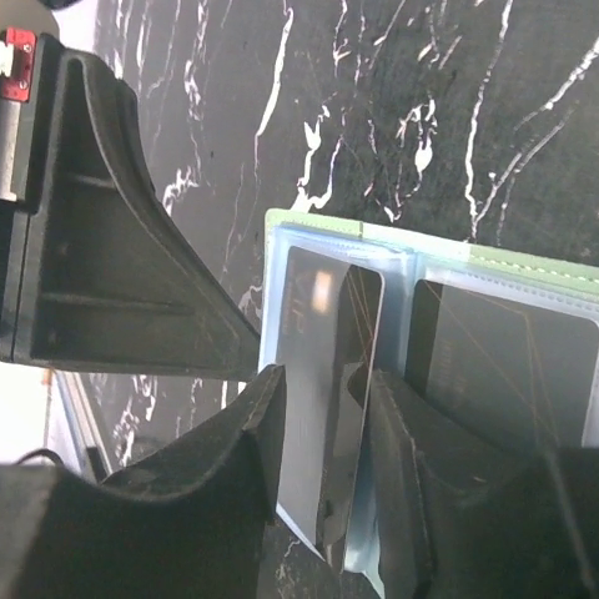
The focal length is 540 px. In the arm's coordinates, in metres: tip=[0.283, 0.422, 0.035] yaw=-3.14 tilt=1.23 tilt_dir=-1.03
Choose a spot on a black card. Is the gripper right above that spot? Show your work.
Black card: at (499, 352)
Where the gripper would land: (341, 373)
Gap right in the picture ≈ 0.050 m
Gap up in the picture ≈ 0.006 m
Picture right, in the arm's axes = (cos(yaw), sin(yaw)) = (cos(-3.14), sin(-3.14)) = (-1.000, -0.002)
Picture up, in the arm's axes = (-sin(yaw), cos(yaw)) = (0.002, -1.000)
Move = gap right × picture right + gap up × picture up = 0.050 × (-1.000, -0.002) + 0.006 × (0.002, -1.000) = (-0.050, -0.006) m
Target = tip + move = (0.283, 0.422) + (-0.050, -0.006) = (0.233, 0.416) m
Length of the move = √((-0.050)² + (-0.006)²) = 0.050 m
Lined up (within 0.02 m)? 0.050 ≥ 0.02, so no
